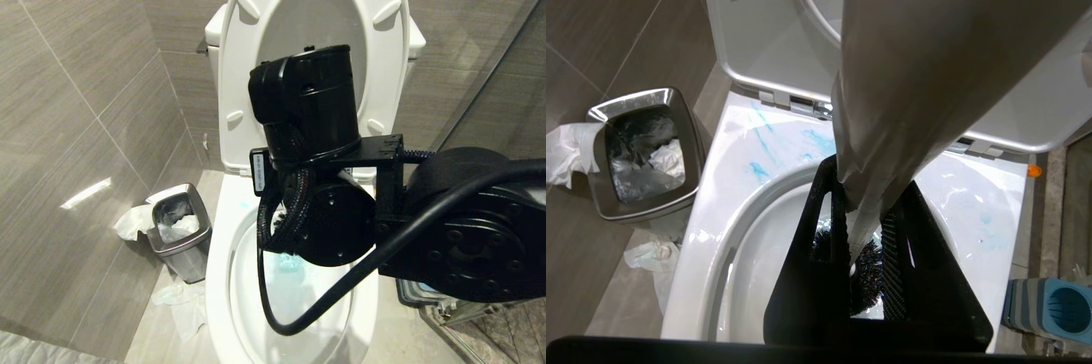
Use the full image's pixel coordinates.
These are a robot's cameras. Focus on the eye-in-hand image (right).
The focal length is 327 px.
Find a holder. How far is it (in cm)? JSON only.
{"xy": [1053, 308], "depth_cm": 61.2}
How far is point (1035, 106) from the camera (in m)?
0.322
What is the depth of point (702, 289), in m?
0.361
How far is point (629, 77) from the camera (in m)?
0.635
